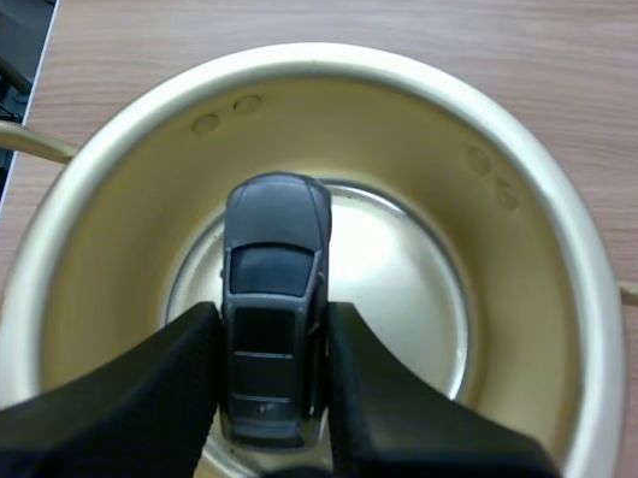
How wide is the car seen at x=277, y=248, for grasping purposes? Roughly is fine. It measures about 2 centimetres.
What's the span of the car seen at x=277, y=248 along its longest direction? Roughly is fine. Around 6 centimetres, longest side.
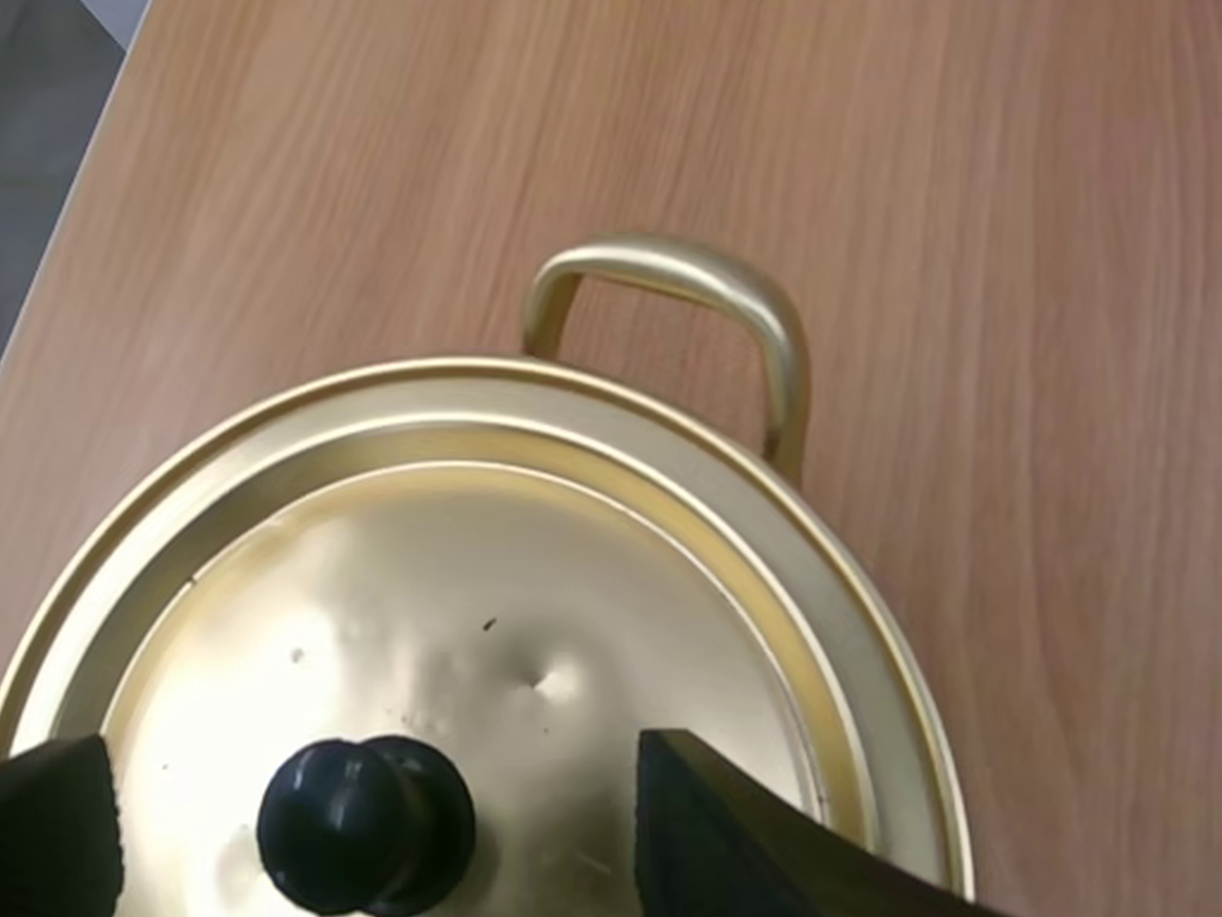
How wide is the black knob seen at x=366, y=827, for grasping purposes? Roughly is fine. It measures about 2 centimetres.
